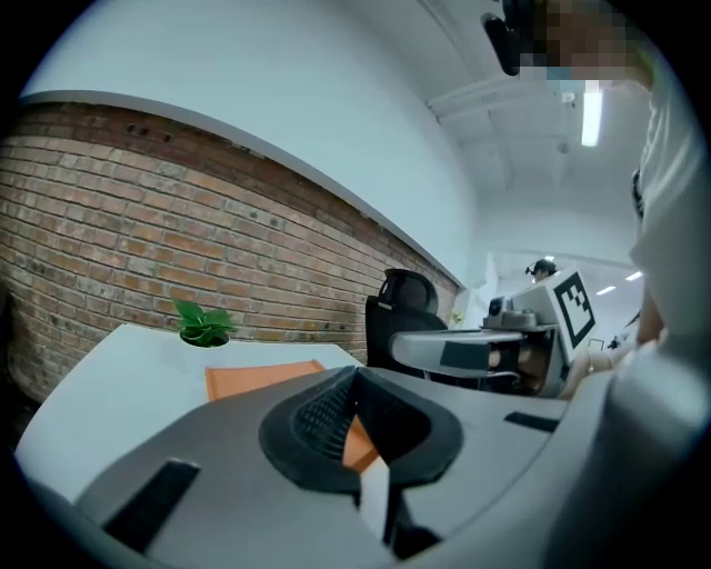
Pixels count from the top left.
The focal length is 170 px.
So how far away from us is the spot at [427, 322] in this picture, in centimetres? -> It's roughly 55.3 centimetres from the lens.
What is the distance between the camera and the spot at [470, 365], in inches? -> Close to 4.0 inches.
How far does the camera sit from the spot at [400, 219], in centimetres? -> It's 95.7 centimetres away.
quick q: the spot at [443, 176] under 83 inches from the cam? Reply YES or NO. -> YES
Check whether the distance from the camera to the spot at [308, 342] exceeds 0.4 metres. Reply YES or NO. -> YES
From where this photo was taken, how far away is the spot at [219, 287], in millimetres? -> 534 millimetres from the camera.
